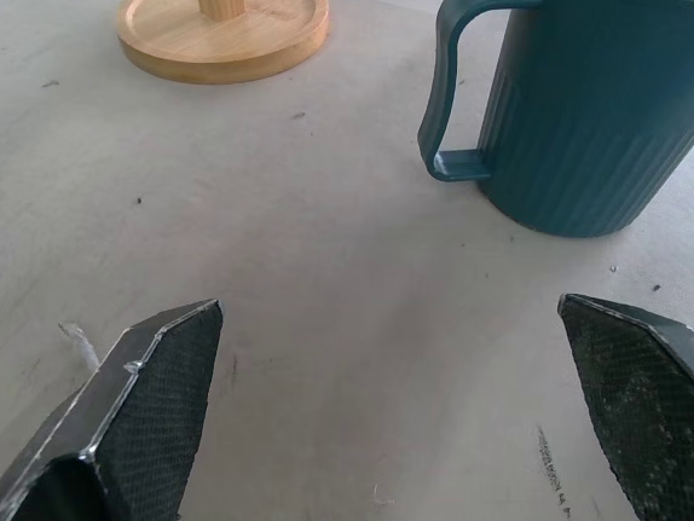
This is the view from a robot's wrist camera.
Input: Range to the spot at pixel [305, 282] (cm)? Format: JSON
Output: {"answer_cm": 17.5}
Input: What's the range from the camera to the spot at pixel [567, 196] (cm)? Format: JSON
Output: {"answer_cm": 17.2}
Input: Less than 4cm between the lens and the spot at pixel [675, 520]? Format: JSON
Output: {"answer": false}
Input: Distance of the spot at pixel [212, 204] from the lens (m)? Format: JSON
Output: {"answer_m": 0.200}
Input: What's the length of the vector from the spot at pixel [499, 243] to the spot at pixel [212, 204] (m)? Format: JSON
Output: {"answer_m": 0.118}
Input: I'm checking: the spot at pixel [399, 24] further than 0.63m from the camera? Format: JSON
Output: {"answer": false}
